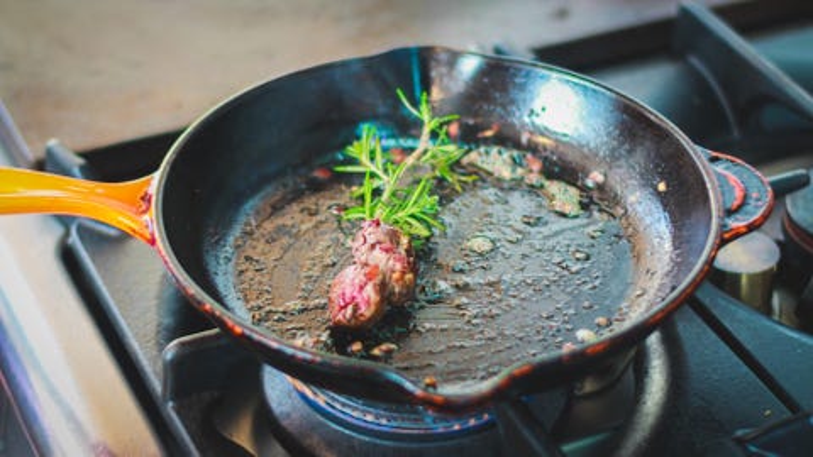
How wide is the stove control knob located at 747,269 from the gripper's point of view? (in cm)

Roughly 3.7 cm

Is the breadth of the rosemary sprig located at 407,175 smaller than 3.2 cm? Write 1 for yes and 0 for no.

0

How about the piece of meat located at 373,276, does it exceed 5.6 cm across? Write 1 for yes and 0 for no.

0

Tell me the distance from the viewpoint to the piece of meat located at 373,276. (in cm)

Roughly 59.0 cm

